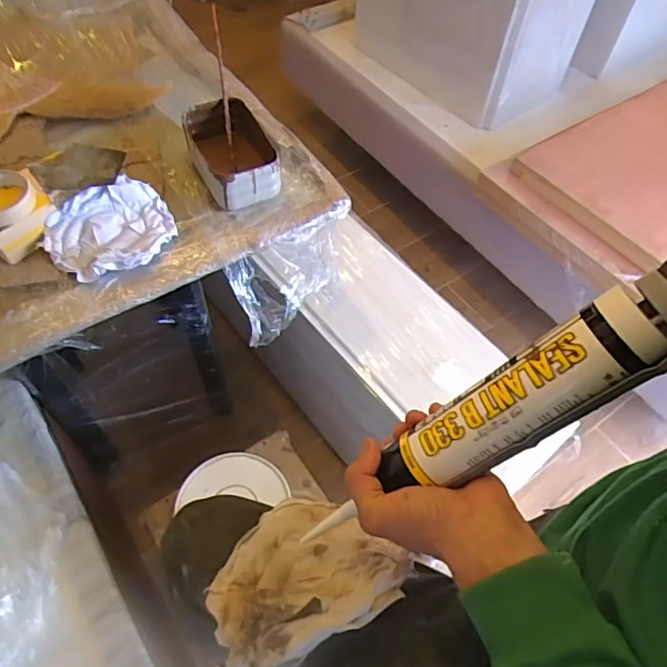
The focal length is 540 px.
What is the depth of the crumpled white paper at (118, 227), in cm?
76.7
